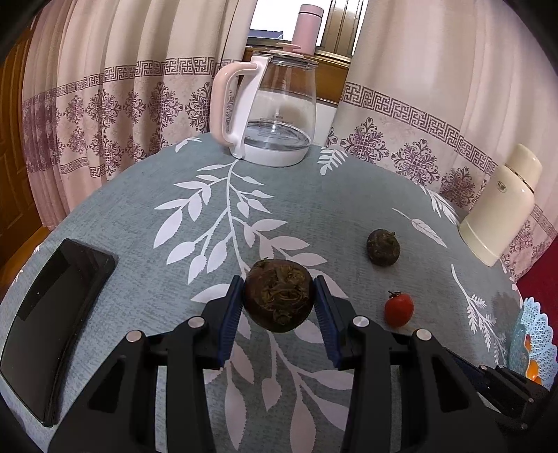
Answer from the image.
The distance from the camera to the point at (274,252) is 8 in.
Between the point at (227,90) and the point at (413,342), the nearer to the camera turns out to be the point at (413,342).
The z-distance from the camera to the point at (281,297) is 4 in.
The point at (300,76) appears at a camera distance of 11 in.
Between the point at (117,155) and the point at (280,225), the one that comes first in depth is the point at (280,225).
The real-world distance between the point at (413,342) and the point at (280,225) is approximately 7 in.
distance from the point at (281,297) to the point at (300,76) is roughly 13 in
